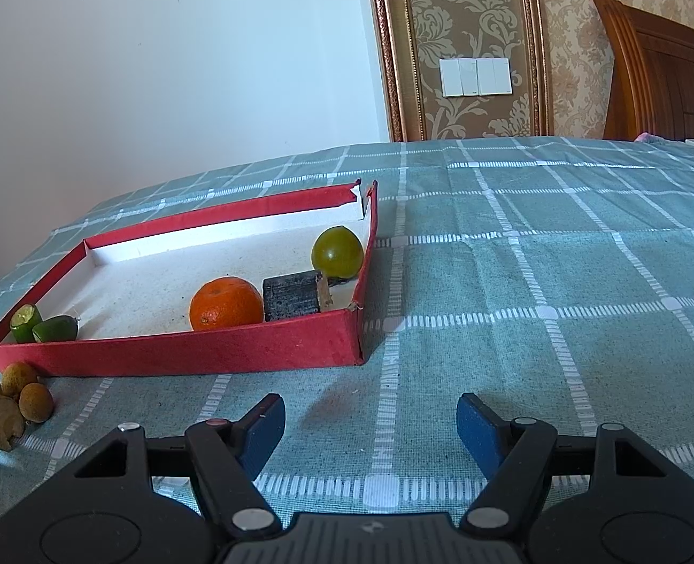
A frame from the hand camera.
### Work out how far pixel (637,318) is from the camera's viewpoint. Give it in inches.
7.5 in

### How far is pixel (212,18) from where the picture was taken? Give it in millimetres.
737 mm

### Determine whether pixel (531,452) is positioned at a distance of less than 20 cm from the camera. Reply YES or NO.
YES

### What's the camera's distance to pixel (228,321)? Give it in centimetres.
21.3 cm

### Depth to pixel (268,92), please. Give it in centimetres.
84.4 cm

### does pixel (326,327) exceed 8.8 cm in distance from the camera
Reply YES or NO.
YES

